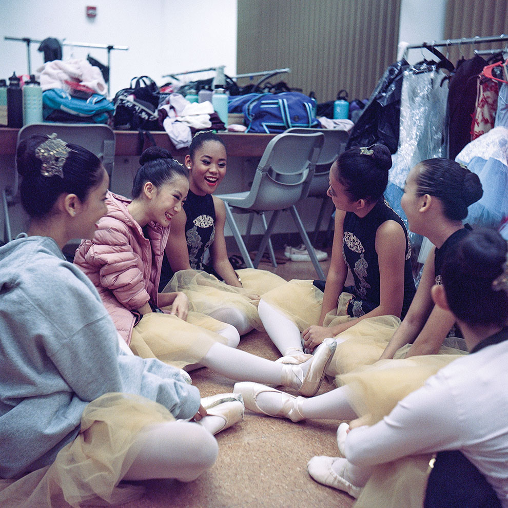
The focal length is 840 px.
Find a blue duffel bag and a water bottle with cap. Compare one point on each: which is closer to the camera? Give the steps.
Blue duffel bag: at (279, 112), depth ≈ 471.7 cm
Water bottle with cap: at (15, 103), depth ≈ 406.4 cm
Depths: 406.4 < 471.7
Closer: water bottle with cap
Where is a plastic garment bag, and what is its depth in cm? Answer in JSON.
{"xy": [381, 112], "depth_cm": 431.4}
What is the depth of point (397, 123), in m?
4.272
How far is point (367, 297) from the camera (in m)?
3.274
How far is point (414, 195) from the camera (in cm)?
289.8
